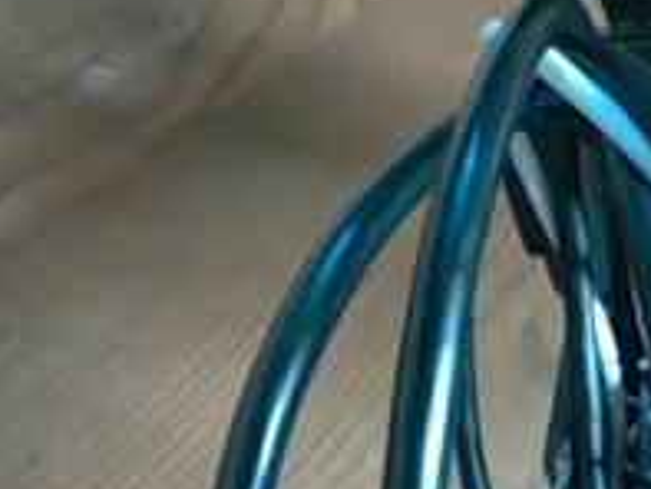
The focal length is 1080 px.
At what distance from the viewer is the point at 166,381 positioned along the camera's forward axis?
1.407ft

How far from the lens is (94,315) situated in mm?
431

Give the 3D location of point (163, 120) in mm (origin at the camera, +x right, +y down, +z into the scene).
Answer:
(-74, -57, 509)

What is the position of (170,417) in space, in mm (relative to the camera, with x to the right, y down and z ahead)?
(-59, 68, 421)

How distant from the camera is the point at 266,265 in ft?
1.595

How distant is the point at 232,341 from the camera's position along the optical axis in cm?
45.4

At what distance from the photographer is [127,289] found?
445mm

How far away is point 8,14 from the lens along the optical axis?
0.503 metres

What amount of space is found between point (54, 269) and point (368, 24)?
10.63 inches

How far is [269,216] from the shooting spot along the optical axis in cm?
50.4

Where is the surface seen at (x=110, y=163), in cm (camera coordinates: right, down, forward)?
(-9.2, -3.5, 48.0)

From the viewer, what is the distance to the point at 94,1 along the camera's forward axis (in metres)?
0.533

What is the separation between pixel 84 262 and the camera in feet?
1.455
